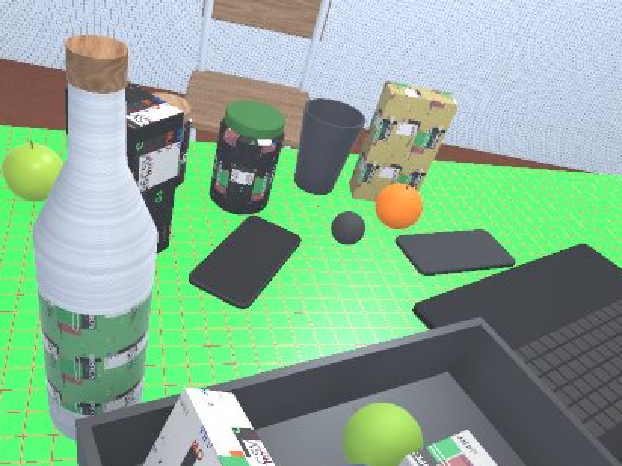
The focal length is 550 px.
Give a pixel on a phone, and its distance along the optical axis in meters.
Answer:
[453,252], 0.751 meters

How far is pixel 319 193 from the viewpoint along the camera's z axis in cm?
79.7

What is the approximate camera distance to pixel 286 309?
0.594 meters

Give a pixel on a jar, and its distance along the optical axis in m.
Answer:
[246,157], 0.656 m

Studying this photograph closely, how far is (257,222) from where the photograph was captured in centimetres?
69.4

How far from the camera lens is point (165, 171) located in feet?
1.797

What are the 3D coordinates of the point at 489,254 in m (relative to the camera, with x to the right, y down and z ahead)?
(0.235, 0.030, 0.770)

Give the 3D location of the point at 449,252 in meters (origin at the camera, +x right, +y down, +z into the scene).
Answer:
(0.177, 0.027, 0.749)

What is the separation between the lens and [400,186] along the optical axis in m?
0.756

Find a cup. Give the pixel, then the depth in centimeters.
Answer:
(325, 144), 74.1 centimeters

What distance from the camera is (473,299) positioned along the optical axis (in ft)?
2.213

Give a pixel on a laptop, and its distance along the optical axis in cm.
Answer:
(606,353), 65.5 cm

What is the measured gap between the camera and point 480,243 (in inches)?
30.95

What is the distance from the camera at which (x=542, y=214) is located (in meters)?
0.916
